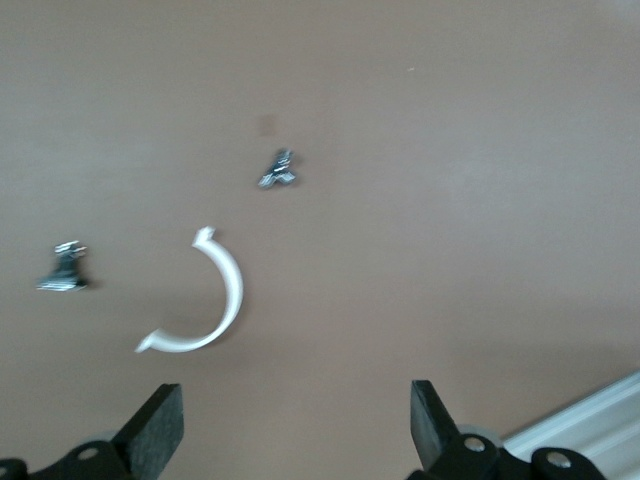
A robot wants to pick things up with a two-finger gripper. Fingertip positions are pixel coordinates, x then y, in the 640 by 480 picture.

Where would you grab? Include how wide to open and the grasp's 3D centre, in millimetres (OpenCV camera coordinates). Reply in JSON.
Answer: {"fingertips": [[35, 284], [90, 266]], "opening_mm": 85, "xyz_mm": [-374, 45, 552]}

